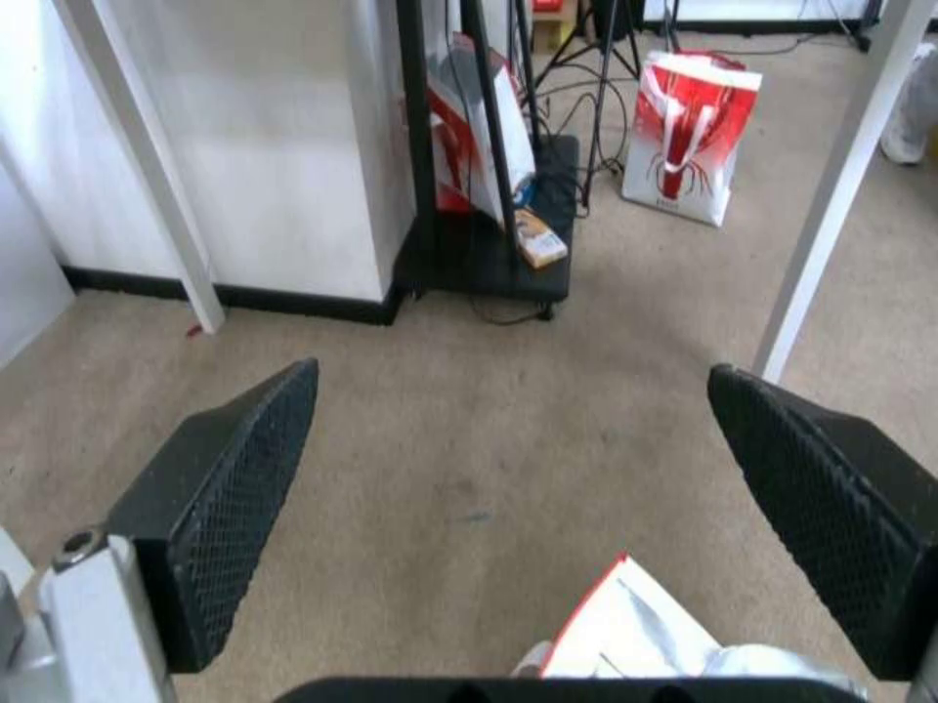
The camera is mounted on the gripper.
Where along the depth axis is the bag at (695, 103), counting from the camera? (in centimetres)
~116.9 cm
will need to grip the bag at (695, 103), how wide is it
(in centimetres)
~25.6 cm
